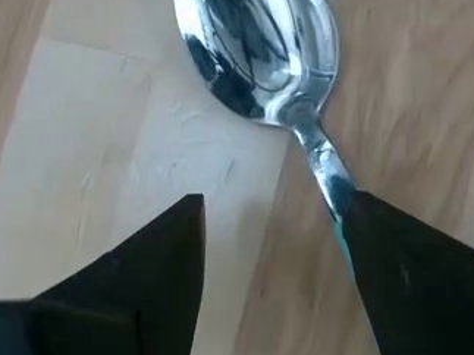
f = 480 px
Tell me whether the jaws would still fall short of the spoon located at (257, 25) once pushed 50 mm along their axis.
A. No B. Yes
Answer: A. No
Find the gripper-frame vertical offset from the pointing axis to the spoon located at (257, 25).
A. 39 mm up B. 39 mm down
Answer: A. 39 mm up
